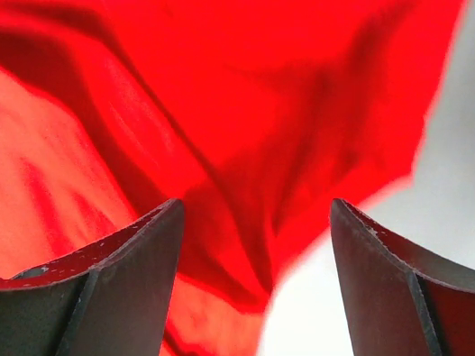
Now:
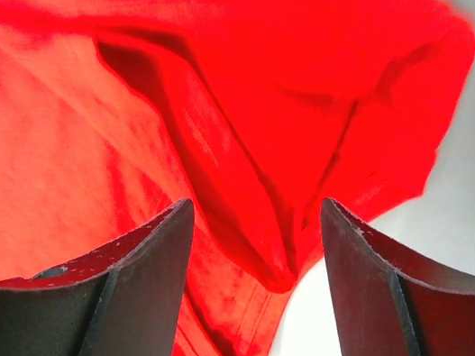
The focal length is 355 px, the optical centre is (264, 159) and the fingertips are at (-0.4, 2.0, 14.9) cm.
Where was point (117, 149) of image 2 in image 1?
[35, 163]
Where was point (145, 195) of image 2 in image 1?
[81, 212]
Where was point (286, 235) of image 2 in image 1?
[254, 242]
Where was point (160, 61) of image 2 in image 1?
[64, 46]
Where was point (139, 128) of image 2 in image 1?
[53, 137]
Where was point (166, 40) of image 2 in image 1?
[67, 16]
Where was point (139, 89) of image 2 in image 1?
[43, 88]
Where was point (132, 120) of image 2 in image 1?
[43, 128]
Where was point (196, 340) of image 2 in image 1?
out of view
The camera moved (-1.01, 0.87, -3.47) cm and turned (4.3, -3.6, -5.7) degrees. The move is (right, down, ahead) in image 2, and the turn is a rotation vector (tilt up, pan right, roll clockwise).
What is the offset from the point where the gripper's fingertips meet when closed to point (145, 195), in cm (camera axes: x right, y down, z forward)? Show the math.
In image 1: (81, 212)
Lens distortion: small
With the camera's turn undone = (81, 212) rotated by (-4.3, 3.6, 5.7) degrees = (101, 220)
Disparity in x = 101 - 145 = -44 px
Pixels from centre = 101 - 264 = -163 px
Depth = (focal length * move right - pixels from centre * move ahead) / disparity = (355 * (-1.01) - (-163) * (-3.47)) / (-44) = (-358.55 - 565.61) / (-44) = -924.16 / (-44) = 21.0 cm
Right of the camera = (x - centre x) * depth / focal length = (145 - 264) * 21.0 / 355 = -7.0 cm
Down from the camera = (y - centre y) * depth / focal length = (195 - 159) * 21.0 / 355 = 2.1 cm
Offset = (right, down, depth) - fingertips = (-7.0, 2.1, 21.0) - (-0.4, 2.0, 14.9) = (-6.6, 0.1, 6.1) cm
Between the fingers? no
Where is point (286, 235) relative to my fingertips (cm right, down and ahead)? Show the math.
In image 1: (254, 242)
Lens distortion: small
With the camera's turn undone = (254, 242) rotated by (-4.3, 3.6, 5.7) degrees = (267, 270)
Disparity in y = 270 - 235 = 35 px
Pixels from centre = 270 - 159 = 111 px
Depth = (focal length * move down - pixels from centre * move ahead) / disparity = (355 * 0.87 - 111 * (-3.47)) / 35 = (308.85 - (-385.17)) / 35 = 694.02 / 35 = 19.8 cm
Right of the camera = (x - centre x) * depth / focal length = (286 - 264) * 19.8 / 355 = 1.2 cm
Down from the camera = (y - centre y) * depth / focal length = (235 - 159) * 19.8 / 355 = 4.2 cm
Offset = (right, down, depth) - fingertips = (1.2, 4.2, 19.8) - (-0.4, 2.0, 14.9) = (1.6, 2.2, 4.9) cm
Between the fingers? no
